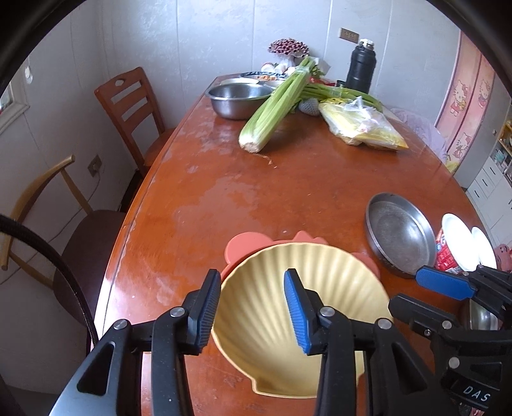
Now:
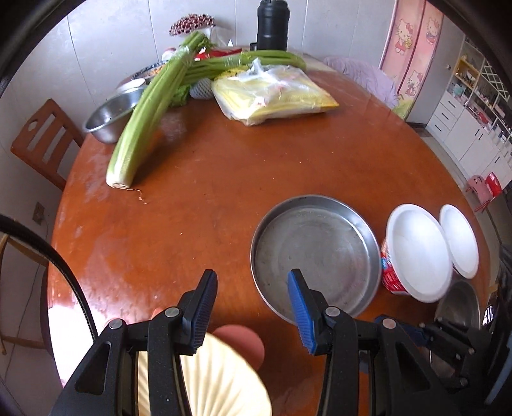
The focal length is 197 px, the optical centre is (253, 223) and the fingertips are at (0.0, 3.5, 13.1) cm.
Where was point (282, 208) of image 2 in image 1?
[381, 197]
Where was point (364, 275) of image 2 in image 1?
[425, 256]
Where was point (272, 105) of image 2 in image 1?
[370, 134]
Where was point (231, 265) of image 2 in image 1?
[347, 224]
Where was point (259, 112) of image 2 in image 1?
[360, 136]
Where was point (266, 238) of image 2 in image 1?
[371, 212]
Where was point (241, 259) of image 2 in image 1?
[353, 222]
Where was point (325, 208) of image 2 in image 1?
[403, 208]
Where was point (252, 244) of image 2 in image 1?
[367, 210]
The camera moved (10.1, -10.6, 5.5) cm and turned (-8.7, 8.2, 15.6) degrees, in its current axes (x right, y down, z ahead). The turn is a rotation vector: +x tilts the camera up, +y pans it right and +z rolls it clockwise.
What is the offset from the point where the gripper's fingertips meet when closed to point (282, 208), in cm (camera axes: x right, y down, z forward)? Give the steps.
Same point in image 1: (381, 197)
Lens distortion: too large to triangulate
Depth by eye ≈ 20.4 cm
Right of the camera = (x − centre x) × depth / focal length = (282 − 253) × 20.4 / 197 = 3.0 cm
Down from the camera = (y − centre y) × depth / focal length = (208 − 223) × 20.4 / 197 = -1.6 cm
Offset = (right, down, depth) − fingertips = (3.0, -1.6, 20.4) − (0.0, 3.5, 13.1) = (3.0, -5.1, 7.3) cm
If I closed now, would that point be between the fingertips? no
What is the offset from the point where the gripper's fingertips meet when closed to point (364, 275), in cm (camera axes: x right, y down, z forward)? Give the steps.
Same point in image 1: (425, 256)
Lens distortion: too large to triangulate
Depth by eye ≈ 18.5 cm
Right of the camera ≈ 12.0 cm
Down from the camera ≈ 5.6 cm
Offset = (right, down, depth) − fingertips = (12.0, 5.6, 18.5) − (0.0, 3.5, 13.1) = (12.0, 2.1, 5.4) cm
If I closed now, would that point be between the fingertips? no
